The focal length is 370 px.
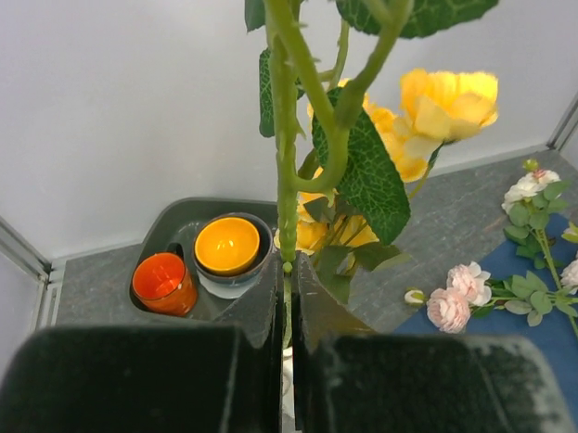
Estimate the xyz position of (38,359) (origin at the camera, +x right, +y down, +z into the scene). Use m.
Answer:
(-0.023, 0.013, 0.033)

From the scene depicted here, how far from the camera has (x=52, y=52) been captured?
0.476 m

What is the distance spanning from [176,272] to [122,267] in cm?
18.0

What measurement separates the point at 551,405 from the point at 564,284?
72.6 centimetres

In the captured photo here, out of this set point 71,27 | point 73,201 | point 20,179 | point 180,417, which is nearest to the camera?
point 180,417

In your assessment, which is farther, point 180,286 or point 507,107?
point 507,107

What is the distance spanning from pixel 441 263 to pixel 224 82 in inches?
19.37

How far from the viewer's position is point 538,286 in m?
0.578

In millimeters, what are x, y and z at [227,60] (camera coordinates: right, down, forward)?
(-92, -234, 544)

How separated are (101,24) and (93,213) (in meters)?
0.355

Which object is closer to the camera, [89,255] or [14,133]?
[14,133]

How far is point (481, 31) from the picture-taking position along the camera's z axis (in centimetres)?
60.9

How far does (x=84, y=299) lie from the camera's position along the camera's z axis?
66.6 centimetres

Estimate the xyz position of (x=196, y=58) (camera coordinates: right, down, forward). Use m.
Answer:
(-0.135, -0.230, 0.530)

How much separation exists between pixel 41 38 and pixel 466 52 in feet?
2.142

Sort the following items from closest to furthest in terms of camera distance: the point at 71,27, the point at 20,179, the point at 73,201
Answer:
1. the point at 71,27
2. the point at 20,179
3. the point at 73,201

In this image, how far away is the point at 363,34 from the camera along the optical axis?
566 millimetres

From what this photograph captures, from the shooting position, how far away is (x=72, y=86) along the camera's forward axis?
514 mm

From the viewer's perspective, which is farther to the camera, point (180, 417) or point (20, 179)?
point (20, 179)

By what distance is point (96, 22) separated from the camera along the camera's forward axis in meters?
0.465

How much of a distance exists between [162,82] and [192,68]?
4.9 cm

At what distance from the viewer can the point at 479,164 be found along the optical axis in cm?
82.2

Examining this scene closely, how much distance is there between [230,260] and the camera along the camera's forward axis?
617 mm
